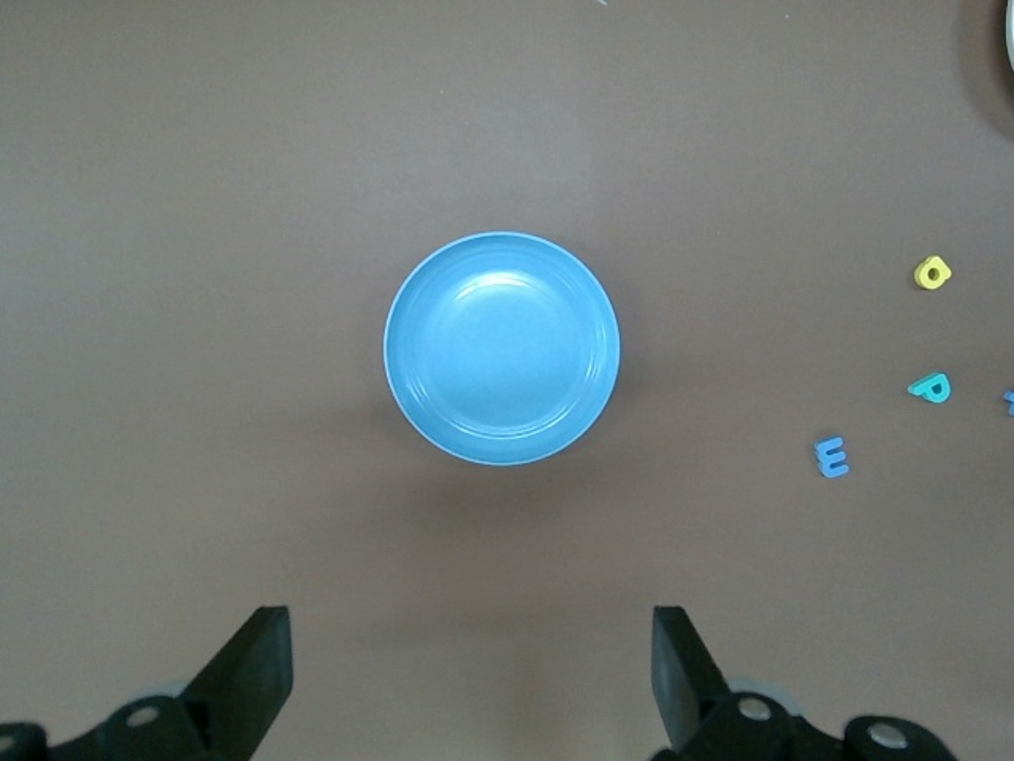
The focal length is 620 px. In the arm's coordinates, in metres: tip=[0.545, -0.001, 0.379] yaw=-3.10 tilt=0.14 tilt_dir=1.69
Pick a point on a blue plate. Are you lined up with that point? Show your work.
Blue plate: at (501, 336)
Spot straight below the gripper: (494, 360)
Offset right in the image: about 0.006 m
Offset up in the image: about 0.021 m
Image right, in the arm's axes = (cos(yaw), sin(yaw)) = (cos(-3.10), sin(-3.10)) = (-0.999, -0.042)
Image up, in the arm's axes = (-sin(yaw), cos(yaw)) = (0.042, -0.999)
Move = offset right * image right + offset up * image up = 0.006 * (-0.999, -0.042) + 0.021 * (0.042, -0.999) = (-0.005, -0.021) m
Target = tip + move = (0.545, -0.001) + (-0.005, -0.021) = (0.540, -0.022) m
Distance to move = sqrt((-0.005)^2 + (-0.021)^2) = 0.022 m
Lined up (within 0.02 m)? 0.022 >= 0.02, so no
